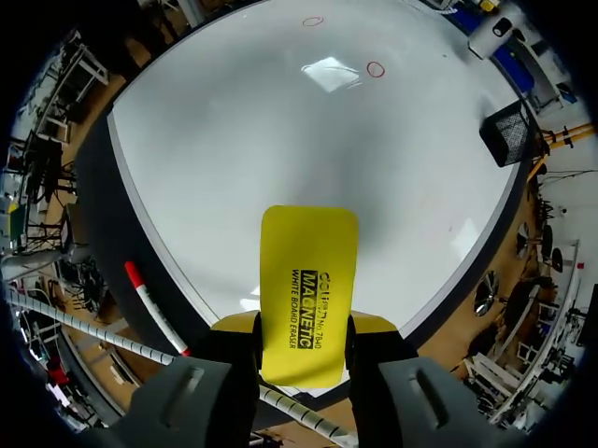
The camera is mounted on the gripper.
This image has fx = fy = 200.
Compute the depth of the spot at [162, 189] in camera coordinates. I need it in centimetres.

18.1 cm

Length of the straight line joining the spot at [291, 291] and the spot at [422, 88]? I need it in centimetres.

30.0 cm

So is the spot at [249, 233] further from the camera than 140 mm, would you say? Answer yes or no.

Yes

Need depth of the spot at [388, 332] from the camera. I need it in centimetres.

7.3 cm

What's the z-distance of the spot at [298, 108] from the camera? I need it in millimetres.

183 mm

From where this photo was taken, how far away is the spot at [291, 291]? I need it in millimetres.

87 mm

